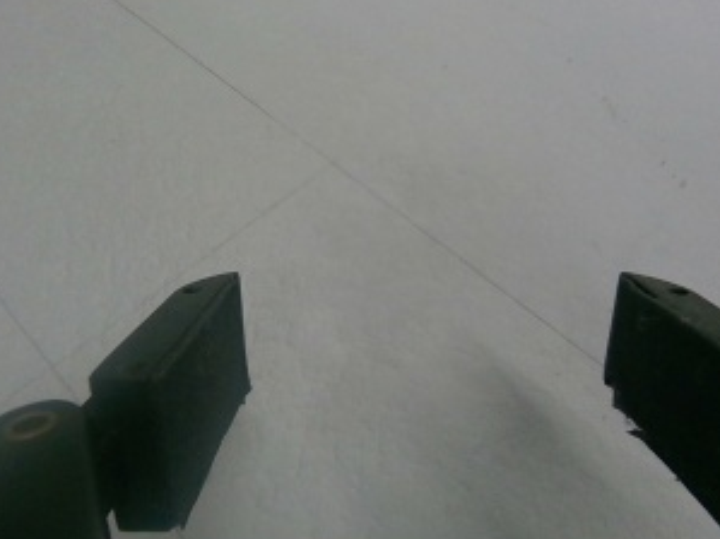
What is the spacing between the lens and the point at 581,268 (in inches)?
5.85

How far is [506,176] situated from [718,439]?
110 mm

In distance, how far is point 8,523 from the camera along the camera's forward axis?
5.0 centimetres

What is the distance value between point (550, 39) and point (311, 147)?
10.9 cm

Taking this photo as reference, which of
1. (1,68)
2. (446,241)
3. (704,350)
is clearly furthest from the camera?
(1,68)

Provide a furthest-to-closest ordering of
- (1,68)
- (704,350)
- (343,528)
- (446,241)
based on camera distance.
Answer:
(1,68) > (446,241) > (343,528) > (704,350)

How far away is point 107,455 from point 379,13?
195 millimetres

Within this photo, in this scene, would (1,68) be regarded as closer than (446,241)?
No

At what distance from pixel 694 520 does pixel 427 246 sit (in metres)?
0.093

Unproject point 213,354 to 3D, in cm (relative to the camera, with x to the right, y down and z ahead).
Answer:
(-2.3, 1.4, 8.4)

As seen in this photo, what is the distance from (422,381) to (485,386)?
16mm

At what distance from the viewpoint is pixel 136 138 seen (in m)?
0.172

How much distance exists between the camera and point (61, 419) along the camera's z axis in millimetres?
64

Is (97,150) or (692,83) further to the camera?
(692,83)

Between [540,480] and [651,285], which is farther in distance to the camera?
[540,480]

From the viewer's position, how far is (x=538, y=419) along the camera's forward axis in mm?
125

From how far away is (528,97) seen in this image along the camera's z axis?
18.6 cm

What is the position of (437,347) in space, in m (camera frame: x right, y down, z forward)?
(0.020, 0.020, 0.135)

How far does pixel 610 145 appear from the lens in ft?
0.572

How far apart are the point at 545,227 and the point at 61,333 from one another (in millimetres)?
137

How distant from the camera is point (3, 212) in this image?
0.510 feet

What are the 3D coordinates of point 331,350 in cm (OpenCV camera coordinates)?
(-0.7, 2.1, 13.4)

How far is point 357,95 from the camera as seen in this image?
0.604 ft
